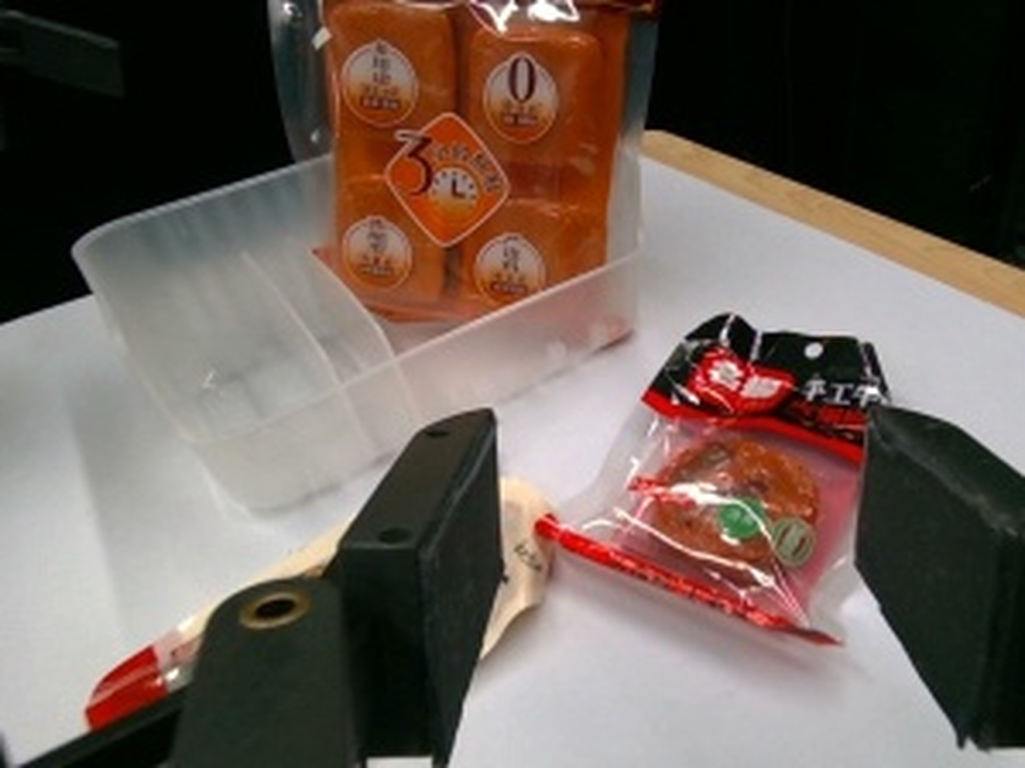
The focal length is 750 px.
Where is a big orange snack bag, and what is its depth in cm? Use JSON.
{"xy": [467, 156], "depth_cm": 35.5}
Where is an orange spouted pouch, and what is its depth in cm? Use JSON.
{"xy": [529, 546], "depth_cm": 27.7}
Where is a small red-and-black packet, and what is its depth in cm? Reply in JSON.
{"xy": [735, 478], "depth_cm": 27.9}
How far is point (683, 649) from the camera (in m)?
0.25
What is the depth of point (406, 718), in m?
0.07
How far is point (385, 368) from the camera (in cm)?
30.5
